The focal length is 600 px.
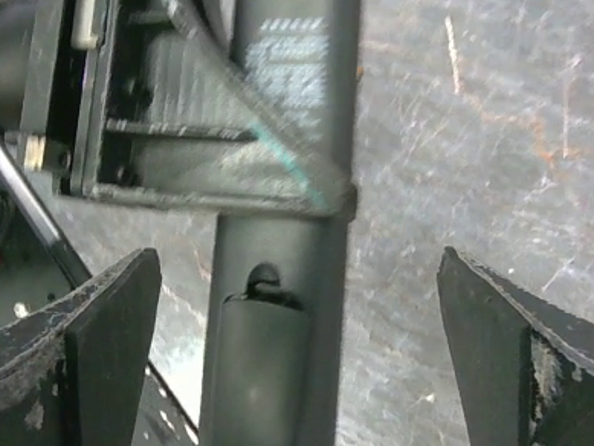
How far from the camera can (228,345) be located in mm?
187

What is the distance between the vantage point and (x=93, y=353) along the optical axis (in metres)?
0.10

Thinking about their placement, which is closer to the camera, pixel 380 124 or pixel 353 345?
pixel 353 345

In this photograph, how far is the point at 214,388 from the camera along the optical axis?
0.19m

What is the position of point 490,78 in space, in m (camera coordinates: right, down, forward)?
(0.145, -0.108, 0.437)

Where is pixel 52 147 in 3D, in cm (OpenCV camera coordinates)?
(-7.6, -2.4, 18.5)

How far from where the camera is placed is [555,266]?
1.262ft

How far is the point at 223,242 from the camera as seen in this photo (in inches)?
7.94

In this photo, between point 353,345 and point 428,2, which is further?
point 428,2

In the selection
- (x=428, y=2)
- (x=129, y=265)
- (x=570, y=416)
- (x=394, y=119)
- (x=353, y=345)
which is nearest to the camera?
(x=570, y=416)

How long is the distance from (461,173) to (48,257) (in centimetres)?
30.1

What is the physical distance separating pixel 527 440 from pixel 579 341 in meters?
0.02

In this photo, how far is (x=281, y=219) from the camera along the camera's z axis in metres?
0.19

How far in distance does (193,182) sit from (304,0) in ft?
0.23

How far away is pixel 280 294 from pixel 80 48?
0.10 m

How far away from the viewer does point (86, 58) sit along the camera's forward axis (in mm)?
195

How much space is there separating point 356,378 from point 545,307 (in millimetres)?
289

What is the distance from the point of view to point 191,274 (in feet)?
1.38

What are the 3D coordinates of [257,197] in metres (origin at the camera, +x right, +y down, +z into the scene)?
(-0.012, -0.008, 0.189)

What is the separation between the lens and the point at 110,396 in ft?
0.38

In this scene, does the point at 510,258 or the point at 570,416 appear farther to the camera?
the point at 510,258

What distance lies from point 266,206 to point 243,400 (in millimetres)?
60

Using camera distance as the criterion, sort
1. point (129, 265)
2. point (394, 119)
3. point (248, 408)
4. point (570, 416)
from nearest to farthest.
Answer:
1. point (570, 416)
2. point (129, 265)
3. point (248, 408)
4. point (394, 119)
